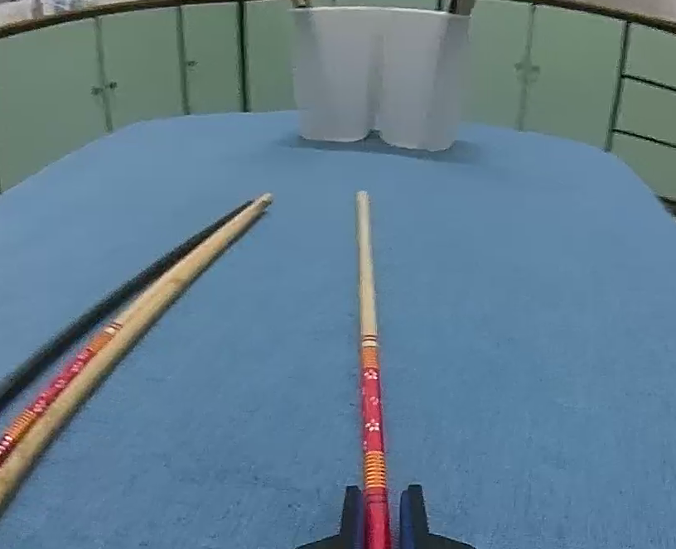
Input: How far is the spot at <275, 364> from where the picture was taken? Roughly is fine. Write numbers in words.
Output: Eighteen centimetres.
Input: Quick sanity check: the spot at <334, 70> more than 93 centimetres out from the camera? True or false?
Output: False.
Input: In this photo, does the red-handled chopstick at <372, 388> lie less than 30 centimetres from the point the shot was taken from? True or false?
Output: True.
